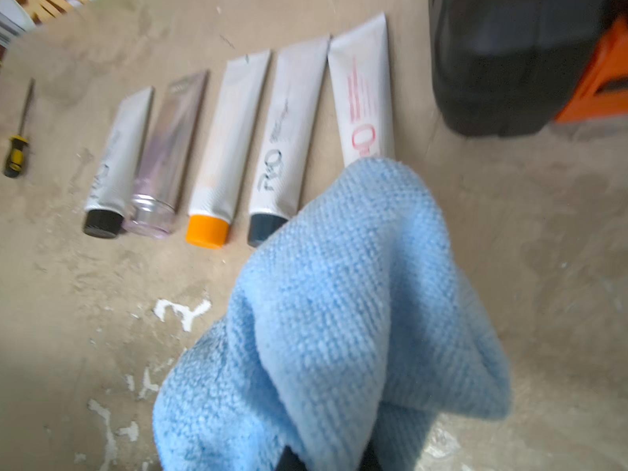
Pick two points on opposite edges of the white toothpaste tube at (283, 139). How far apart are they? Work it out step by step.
Physical size ≈ 3.5 cm
Edges: (263, 135), (308, 144)
Size in the image = sqrt((308 - 263)^2 + (144 - 135)^2) = 46 px
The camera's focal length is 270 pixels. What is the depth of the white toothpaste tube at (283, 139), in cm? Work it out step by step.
Distance from the camera = focal length * physical size / size in the image = 270 * 3.5 / 46 = 20.5 cm
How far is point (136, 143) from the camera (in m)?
0.278
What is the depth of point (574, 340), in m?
0.132
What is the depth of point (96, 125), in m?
0.331
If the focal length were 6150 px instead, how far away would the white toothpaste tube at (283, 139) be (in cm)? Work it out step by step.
Distance from the camera = focal length * physical size / size in the image = 6150 * 3.5 / 46 = 467.9 cm
